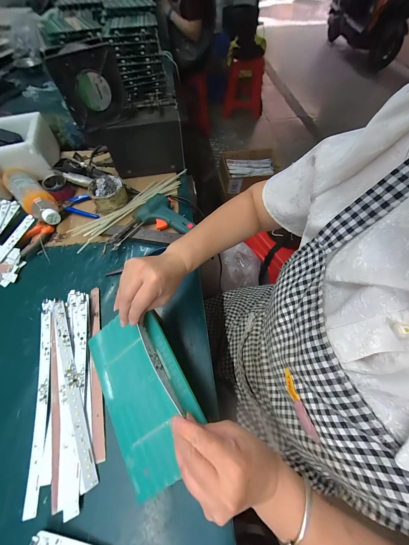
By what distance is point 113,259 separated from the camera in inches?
18.41

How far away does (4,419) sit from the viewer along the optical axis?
0.33m

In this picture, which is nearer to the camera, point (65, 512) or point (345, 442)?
point (345, 442)

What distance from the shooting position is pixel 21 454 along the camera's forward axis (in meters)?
0.31

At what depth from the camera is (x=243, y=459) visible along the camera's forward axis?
0.20 meters

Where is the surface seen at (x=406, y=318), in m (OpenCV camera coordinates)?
(0.157, 0.036, 0.158)

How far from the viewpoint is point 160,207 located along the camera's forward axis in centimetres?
47.8

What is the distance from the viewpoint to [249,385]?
1.267ft

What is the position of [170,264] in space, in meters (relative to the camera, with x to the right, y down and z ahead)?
(-0.051, -0.012, 0.299)

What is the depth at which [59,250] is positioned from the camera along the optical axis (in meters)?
0.48

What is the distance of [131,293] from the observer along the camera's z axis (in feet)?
0.89

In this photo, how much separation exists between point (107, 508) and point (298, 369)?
1.053 ft

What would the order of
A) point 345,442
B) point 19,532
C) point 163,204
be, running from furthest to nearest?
point 163,204, point 19,532, point 345,442

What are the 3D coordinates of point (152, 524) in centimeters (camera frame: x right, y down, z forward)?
(-6.8, 33.4, 26.8)

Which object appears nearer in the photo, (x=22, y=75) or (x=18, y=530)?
(x=18, y=530)

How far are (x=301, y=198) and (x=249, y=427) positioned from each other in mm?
411

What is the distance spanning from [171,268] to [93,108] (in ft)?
1.31

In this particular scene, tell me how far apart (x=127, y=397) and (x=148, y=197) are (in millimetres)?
443

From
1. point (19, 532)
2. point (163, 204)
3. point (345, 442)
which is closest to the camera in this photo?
point (345, 442)

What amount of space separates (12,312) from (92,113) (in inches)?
17.54

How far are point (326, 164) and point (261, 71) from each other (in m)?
2.45

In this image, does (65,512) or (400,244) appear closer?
(400,244)

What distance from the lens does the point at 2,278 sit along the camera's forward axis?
43.4cm
